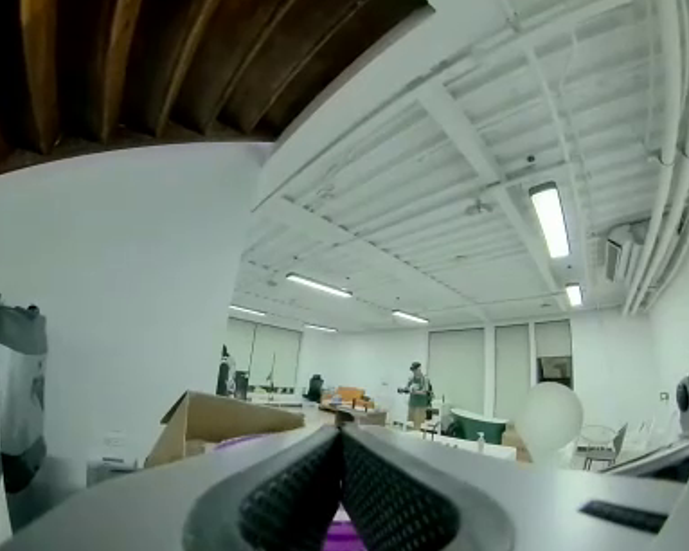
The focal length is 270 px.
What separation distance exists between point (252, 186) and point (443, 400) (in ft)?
15.720

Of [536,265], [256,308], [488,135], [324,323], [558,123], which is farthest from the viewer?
[324,323]

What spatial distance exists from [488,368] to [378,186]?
13.354ft

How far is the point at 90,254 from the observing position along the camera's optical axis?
0.956 m

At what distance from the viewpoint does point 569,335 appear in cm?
414.3

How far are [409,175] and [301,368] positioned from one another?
4639 mm

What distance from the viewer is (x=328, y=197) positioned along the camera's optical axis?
2.469 m

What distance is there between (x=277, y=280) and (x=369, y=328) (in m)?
2.314

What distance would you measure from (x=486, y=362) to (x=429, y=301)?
1592 millimetres

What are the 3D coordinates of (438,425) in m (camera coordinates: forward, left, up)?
(4.251, -1.672, -2.625)

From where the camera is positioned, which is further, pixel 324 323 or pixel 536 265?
pixel 324 323

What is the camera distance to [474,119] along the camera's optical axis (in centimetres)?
154.5

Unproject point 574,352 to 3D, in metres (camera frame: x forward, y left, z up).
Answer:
(3.938, -4.137, -1.296)

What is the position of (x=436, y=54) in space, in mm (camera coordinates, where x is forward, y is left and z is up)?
(995, -405, 970)

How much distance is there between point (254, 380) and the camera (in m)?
4.617

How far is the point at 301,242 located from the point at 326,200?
35.14 inches

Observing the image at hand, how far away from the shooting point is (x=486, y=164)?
163.1 cm

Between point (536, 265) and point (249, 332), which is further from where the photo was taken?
point (249, 332)

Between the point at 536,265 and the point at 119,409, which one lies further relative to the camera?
the point at 536,265

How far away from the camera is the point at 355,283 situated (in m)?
4.371

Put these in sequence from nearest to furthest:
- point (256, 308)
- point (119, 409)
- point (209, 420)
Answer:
point (209, 420) < point (119, 409) < point (256, 308)

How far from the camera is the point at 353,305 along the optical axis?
4.692m

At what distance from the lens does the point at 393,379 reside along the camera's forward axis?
194.44 inches
